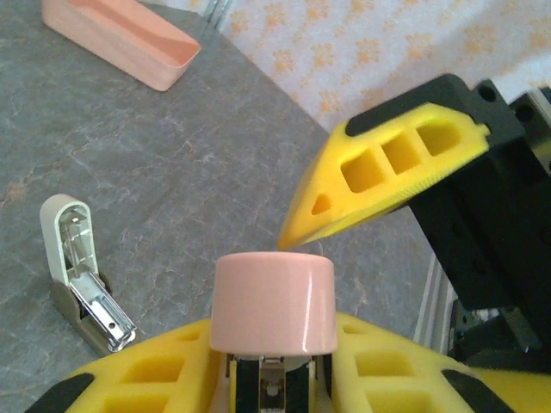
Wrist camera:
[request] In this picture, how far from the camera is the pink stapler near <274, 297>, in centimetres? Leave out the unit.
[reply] 5.9
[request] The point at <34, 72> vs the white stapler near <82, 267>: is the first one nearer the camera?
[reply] no
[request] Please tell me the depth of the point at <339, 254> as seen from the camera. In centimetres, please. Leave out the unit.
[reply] 43.7
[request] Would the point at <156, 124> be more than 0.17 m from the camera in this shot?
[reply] yes
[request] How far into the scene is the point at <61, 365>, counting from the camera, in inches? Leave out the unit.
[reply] 8.0
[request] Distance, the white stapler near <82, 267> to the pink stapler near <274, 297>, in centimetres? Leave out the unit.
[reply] 20.2
